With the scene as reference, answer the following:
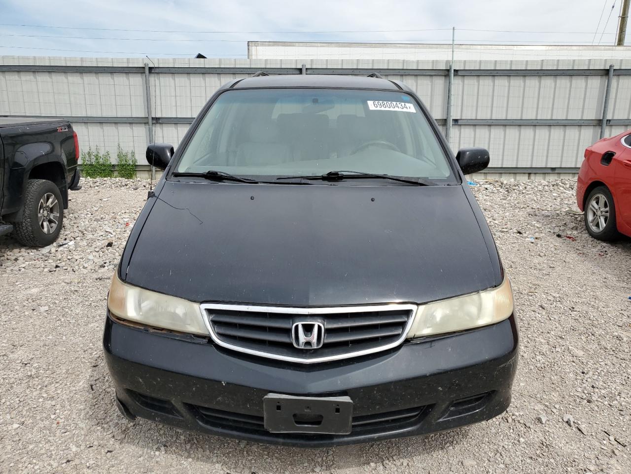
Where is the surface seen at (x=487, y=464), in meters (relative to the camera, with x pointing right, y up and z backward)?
(0.78, -1.02, -2.25)

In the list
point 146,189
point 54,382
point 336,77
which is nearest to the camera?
point 54,382

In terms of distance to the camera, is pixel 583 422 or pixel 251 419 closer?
pixel 251 419

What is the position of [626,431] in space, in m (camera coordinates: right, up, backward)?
(1.54, -0.96, -2.48)

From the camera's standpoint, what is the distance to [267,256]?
2.07 meters

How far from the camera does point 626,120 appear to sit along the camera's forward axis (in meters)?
10.7

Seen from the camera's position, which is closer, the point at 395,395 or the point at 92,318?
the point at 395,395

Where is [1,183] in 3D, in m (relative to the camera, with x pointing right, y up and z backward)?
(-2.96, 0.50, -4.72)

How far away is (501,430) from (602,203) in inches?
170

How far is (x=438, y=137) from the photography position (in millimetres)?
3109

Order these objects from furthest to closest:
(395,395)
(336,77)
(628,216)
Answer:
(628,216) → (336,77) → (395,395)

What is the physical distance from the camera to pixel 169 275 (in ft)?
6.74

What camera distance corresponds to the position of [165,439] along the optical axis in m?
2.40

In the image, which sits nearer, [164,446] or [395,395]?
[395,395]

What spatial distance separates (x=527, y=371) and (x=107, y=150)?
9964 millimetres

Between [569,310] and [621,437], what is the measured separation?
5.52 feet

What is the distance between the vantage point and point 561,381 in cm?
295

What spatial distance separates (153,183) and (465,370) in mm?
9193

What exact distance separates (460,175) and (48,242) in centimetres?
468

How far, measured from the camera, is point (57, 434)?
244 centimetres

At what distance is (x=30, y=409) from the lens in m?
2.65

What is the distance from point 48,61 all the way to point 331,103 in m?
9.58

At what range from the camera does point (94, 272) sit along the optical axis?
4.92 meters
